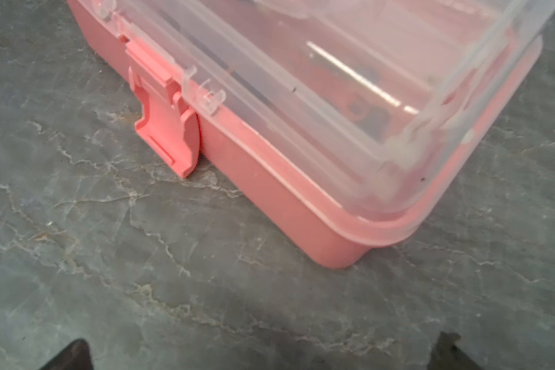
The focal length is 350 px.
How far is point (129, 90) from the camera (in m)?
0.257
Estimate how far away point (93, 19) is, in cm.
21.7
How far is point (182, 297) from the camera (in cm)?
18.7
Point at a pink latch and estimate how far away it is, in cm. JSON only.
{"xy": [175, 150], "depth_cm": 21.9}
